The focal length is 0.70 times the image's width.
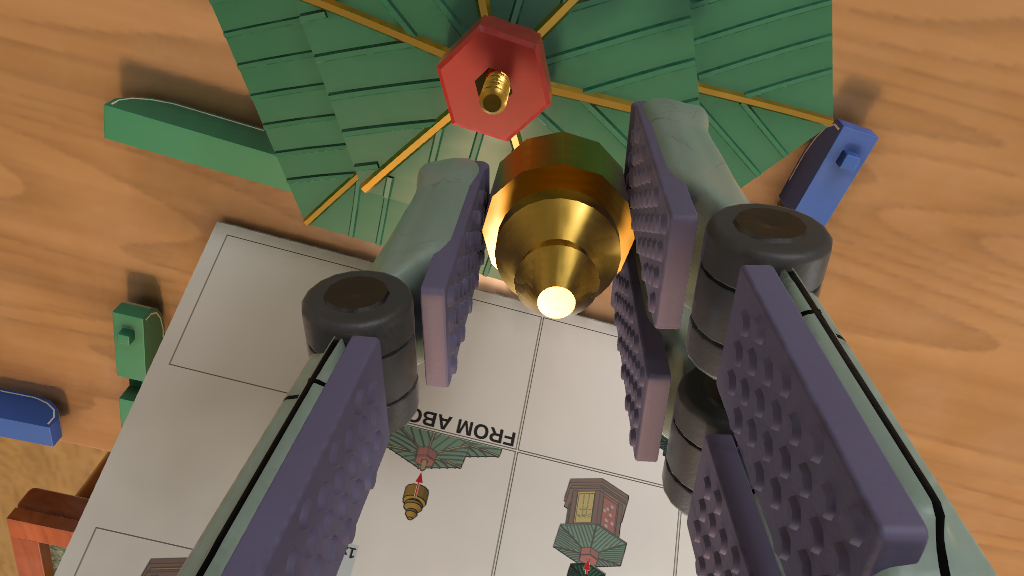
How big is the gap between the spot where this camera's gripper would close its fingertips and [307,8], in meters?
0.10

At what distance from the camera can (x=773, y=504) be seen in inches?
2.75

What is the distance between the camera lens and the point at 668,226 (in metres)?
0.09

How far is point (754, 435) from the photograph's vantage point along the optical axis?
0.08 meters

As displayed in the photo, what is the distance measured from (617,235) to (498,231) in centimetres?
2.1

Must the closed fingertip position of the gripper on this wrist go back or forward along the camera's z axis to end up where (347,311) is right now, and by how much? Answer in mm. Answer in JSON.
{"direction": "back", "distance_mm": 36}

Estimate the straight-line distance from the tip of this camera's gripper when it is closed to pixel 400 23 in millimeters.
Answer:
81

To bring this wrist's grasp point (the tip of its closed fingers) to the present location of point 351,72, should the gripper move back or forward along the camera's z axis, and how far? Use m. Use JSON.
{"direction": "forward", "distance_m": 0.059}

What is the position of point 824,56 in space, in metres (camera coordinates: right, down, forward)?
(0.097, -0.072, 0.226)

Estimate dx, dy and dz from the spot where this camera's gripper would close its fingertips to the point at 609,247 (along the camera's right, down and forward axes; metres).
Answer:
(0.009, 0.000, -0.007)

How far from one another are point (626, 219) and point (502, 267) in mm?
24

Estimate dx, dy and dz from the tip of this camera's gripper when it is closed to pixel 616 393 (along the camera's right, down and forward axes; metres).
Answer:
(0.057, 0.072, 0.316)

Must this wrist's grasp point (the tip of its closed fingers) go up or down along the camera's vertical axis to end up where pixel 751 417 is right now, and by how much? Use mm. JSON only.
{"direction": "down", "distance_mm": 21}

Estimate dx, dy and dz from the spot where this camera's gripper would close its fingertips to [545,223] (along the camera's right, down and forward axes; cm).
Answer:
(-0.2, -0.4, -1.0)

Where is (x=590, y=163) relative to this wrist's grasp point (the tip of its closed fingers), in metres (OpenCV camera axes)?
(0.007, -0.015, 0.000)

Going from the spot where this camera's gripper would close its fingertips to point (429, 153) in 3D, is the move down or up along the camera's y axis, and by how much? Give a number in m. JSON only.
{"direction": "up", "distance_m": 0.029}

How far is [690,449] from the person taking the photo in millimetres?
102

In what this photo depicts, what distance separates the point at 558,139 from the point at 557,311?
1.51 inches

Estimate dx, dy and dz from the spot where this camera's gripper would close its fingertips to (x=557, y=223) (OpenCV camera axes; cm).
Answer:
(0.0, -0.4, -1.0)

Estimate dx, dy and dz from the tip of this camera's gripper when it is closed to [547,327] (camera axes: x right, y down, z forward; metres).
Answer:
(0.015, 0.032, 0.327)
